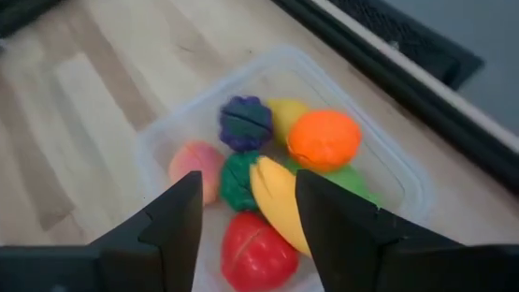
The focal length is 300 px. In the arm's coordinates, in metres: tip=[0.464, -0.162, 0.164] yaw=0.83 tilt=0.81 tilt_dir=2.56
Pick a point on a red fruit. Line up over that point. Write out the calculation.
Red fruit: at (260, 257)
Going straight down, the gripper lands at: (261, 225)
Error right in the image: about -0.002 m
Error up in the image: about -0.021 m
Image right, in the arm's axes = (cos(yaw), sin(yaw)) = (cos(0.83), sin(0.83)) = (0.675, 0.738)
Image up, in the arm's axes = (-sin(yaw), cos(yaw)) = (-0.738, 0.675)
Move = error right * image right + error up * image up = -0.002 * (0.675, 0.738) + (-0.021) * (-0.738, 0.675) = (0.014, -0.016) m
New position = tip + move = (0.464, -0.162) + (0.014, -0.016) = (0.478, -0.178) m
Distance to move = sqrt(0.014^2 + (-0.016)^2) = 0.021 m
Lined up to begin with (within 0.02 m)? 0.021 >= 0.02, so no
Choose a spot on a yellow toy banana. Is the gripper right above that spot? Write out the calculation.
Yellow toy banana: at (272, 179)
Going straight down, the gripper lands at: (261, 225)
Error right in the image: about 0.010 m
Error up in the image: about 0.028 m
Image right, in the arm's axes = (cos(yaw), sin(yaw)) = (cos(0.83), sin(0.83)) = (0.675, 0.738)
Image up, in the arm's axes = (-sin(yaw), cos(yaw)) = (-0.738, 0.675)
Move = error right * image right + error up * image up = 0.010 * (0.675, 0.738) + 0.028 * (-0.738, 0.675) = (-0.014, 0.026) m
New position = tip + move = (0.464, -0.162) + (-0.014, 0.026) = (0.450, -0.136) m
Distance to move = sqrt((-0.014)^2 + 0.026^2) = 0.030 m
Lined up (within 0.02 m)? 0.030 >= 0.02, so no
